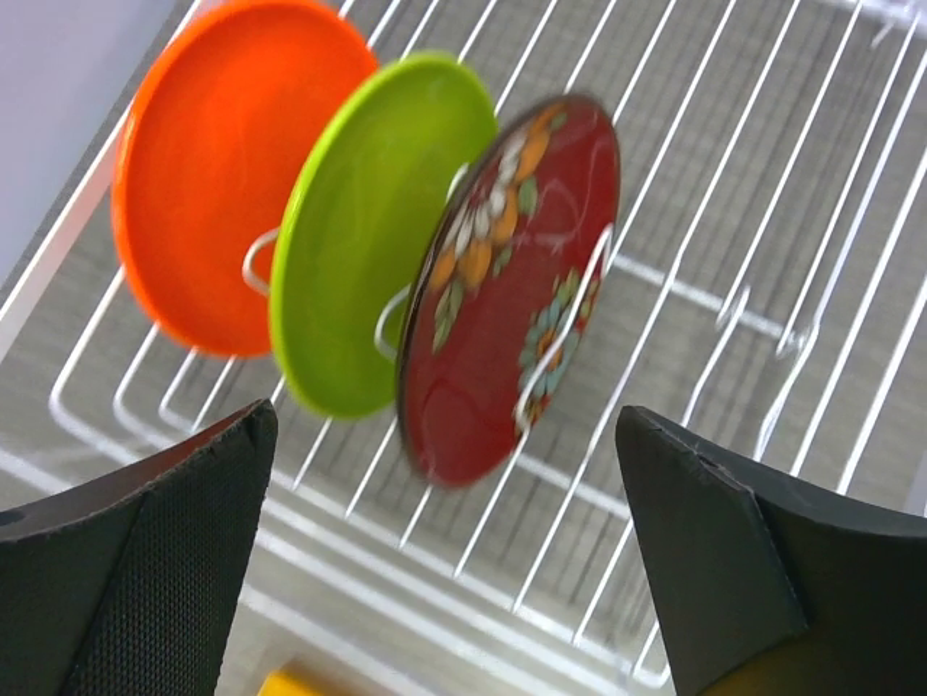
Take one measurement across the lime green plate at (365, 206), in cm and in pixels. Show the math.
Actual span ≈ 12.9 cm
Edges: (301, 401), (437, 52)
Apparent span = √((437 - 301)² + (401 - 52)²) = 375 px
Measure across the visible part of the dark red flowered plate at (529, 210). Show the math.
Actual span ≈ 13.6 cm
Edges: (420, 467), (581, 96)
Apparent span = √((581 - 420)² + (467 - 96)²) = 404 px
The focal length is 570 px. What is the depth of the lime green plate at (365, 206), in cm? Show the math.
Distance = focal length · actual span / apparent span = 570 · 12.9 / 375 = 19.6 cm
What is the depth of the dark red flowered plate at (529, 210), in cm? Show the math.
Distance = focal length · actual span / apparent span = 570 · 13.6 / 404 = 19.2 cm
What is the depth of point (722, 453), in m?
0.11
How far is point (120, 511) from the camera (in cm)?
8.0
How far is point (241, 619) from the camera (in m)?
0.29
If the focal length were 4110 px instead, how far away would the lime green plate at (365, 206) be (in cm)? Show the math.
Distance = focal length · actual span / apparent span = 4110 · 12.9 / 375 = 141.4 cm
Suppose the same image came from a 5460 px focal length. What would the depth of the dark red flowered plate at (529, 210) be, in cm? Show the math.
Distance = focal length · actual span / apparent span = 5460 · 13.6 / 404 = 183.8 cm
